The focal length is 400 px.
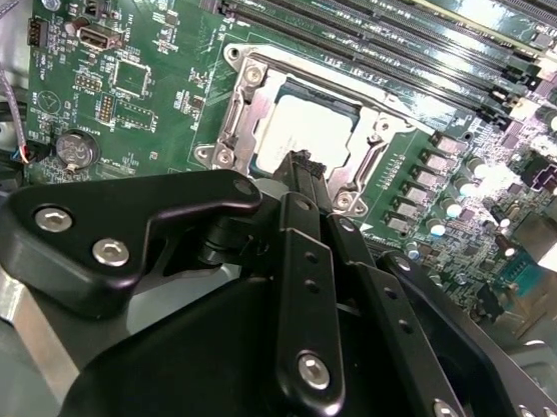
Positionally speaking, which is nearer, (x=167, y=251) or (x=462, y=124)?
(x=167, y=251)

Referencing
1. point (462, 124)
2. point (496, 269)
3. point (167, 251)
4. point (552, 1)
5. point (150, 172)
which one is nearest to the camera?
point (167, 251)

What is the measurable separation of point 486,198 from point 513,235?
1.26 inches

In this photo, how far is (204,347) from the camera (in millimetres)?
69

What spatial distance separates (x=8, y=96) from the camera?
0.181 m

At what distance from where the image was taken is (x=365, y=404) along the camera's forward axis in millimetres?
72

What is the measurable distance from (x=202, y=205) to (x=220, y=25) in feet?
0.389

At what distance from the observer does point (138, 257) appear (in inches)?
2.95

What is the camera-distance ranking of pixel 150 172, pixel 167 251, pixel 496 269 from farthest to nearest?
pixel 496 269 → pixel 150 172 → pixel 167 251

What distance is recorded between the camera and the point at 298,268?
0.089 m

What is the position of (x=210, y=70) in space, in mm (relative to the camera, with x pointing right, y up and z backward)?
(-33, 68, -193)

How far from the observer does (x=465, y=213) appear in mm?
229

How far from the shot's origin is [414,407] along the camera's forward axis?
6.8cm

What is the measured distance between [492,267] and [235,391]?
9.10 inches

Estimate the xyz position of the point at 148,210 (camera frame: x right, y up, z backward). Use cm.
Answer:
(-2.9, 0.0, -8.7)

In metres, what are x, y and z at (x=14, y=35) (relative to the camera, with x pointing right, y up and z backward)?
(-0.138, 0.091, -0.200)

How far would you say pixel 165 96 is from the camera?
20.1 centimetres

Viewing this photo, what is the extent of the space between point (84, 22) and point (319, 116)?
0.118 meters

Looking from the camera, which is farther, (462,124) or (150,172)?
(150,172)

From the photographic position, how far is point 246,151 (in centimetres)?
20.7

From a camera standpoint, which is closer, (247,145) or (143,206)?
(143,206)

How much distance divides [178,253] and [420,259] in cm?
18.1

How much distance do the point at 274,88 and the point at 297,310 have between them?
0.137 m
